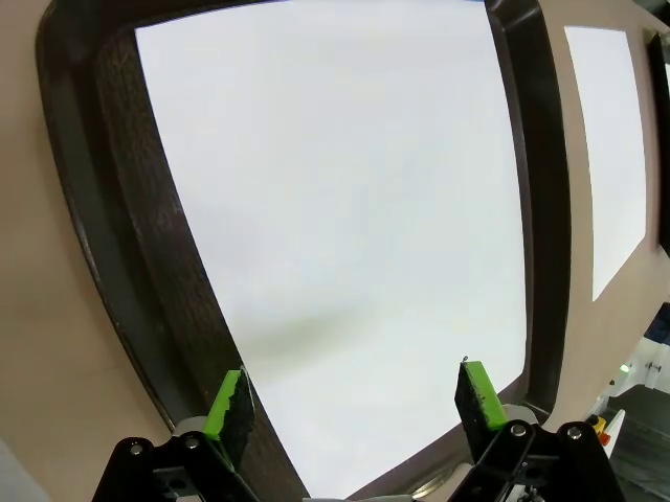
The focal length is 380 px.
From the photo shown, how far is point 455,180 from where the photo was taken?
23.3 cm

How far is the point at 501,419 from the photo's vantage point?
9.8 cm

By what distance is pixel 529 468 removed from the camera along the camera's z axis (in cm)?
8.5

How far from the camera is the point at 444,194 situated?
0.749 ft

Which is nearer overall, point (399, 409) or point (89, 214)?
point (89, 214)

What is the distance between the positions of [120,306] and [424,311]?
0.175 m

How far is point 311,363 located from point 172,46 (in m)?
0.174

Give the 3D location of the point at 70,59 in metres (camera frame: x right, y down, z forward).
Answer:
(-0.108, -0.084, 0.118)

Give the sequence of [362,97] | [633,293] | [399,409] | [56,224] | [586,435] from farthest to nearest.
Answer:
[633,293] → [399,409] → [362,97] → [56,224] → [586,435]

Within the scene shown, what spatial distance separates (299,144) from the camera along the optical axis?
17.6cm

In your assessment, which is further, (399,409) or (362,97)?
(399,409)

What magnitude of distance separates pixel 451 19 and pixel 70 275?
273 millimetres

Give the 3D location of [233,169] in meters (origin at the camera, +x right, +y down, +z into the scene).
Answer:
(-0.042, -0.040, 0.166)

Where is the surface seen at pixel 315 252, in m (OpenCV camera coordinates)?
(-0.006, -0.003, 0.191)

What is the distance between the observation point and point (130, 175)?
14.5 cm

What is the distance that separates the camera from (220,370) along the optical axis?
7.08 inches

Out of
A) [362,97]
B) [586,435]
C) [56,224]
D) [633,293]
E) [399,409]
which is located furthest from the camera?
[633,293]

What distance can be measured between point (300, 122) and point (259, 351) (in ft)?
0.379

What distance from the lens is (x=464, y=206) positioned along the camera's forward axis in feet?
0.790

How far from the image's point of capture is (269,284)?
0.184 m

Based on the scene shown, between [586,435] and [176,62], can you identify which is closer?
[586,435]

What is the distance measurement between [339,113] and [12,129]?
6.18 inches

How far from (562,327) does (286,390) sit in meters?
0.262
